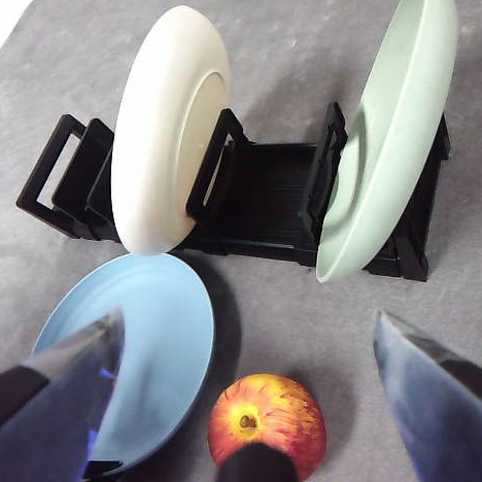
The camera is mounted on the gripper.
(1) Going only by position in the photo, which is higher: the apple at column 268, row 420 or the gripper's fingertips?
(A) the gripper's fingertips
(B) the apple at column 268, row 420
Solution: A
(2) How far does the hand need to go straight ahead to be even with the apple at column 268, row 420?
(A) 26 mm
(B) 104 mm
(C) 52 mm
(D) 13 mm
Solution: B
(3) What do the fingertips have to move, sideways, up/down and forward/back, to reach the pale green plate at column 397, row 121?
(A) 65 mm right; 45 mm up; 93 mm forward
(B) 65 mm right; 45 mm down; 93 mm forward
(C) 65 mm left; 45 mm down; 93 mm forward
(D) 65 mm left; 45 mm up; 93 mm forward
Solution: A
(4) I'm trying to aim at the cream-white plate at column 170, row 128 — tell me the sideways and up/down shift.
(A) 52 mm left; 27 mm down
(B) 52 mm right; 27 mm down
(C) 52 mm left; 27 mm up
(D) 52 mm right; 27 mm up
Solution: C
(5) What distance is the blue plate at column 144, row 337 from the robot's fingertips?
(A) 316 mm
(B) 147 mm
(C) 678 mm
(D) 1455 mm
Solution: A
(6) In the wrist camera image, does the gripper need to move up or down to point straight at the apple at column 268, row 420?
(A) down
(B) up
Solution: A
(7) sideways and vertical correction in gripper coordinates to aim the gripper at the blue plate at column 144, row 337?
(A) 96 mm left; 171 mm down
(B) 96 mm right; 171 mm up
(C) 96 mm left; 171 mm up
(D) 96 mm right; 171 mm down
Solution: A
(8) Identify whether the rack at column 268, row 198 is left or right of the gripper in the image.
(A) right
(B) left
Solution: A
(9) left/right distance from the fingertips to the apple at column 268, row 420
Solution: 11 mm right.
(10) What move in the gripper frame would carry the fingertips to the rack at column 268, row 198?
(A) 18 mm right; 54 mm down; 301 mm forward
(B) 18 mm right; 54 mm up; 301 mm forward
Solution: A
